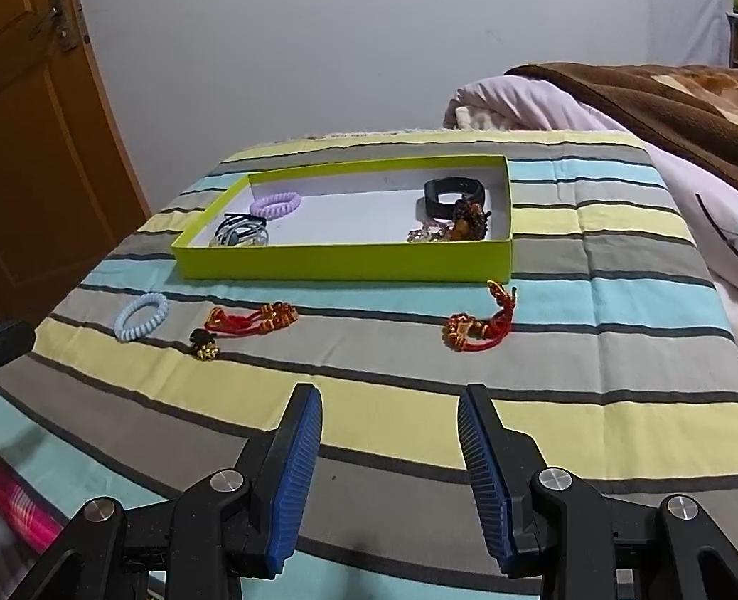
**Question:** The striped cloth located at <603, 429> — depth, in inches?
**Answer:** I'd estimate 7.4 in.

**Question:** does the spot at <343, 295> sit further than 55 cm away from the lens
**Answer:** No.

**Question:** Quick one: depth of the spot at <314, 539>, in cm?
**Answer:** I'd say 17.5 cm.

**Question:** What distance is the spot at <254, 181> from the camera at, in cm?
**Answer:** Around 46.2 cm.

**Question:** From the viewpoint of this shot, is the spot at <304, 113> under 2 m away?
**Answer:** Yes.

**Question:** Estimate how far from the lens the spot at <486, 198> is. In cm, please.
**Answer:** Maybe 37.9 cm.

